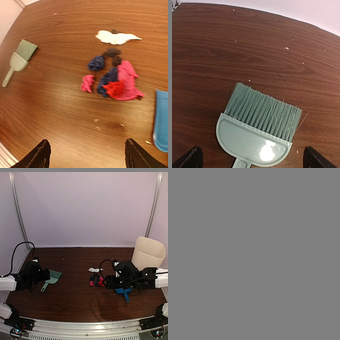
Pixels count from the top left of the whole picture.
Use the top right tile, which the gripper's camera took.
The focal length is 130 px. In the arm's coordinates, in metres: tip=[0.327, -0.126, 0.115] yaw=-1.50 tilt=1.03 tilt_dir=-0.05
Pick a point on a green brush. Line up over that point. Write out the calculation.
Green brush: at (256, 125)
Spot straight below the gripper: (240, 159)
Offset right in the picture ≈ 0.022 m
Offset up in the picture ≈ 0.052 m
Picture right, in the arm's axes = (cos(yaw), sin(yaw)) = (cos(-1.50), sin(-1.50)) = (0.071, -0.997)
Picture up, in the arm's axes = (-sin(yaw), cos(yaw)) = (0.997, 0.071)
Move = offset right * picture right + offset up * picture up = 0.022 * (0.071, -0.997) + 0.052 * (0.997, 0.071) = (0.053, -0.018) m
Target = tip + move = (0.327, -0.126) + (0.053, -0.018) = (0.380, -0.144) m
Length of the move = sqrt(0.053^2 + (-0.018)^2) = 0.056 m
Already lined up (within 0.02 m)? 0.056 >= 0.02, so no
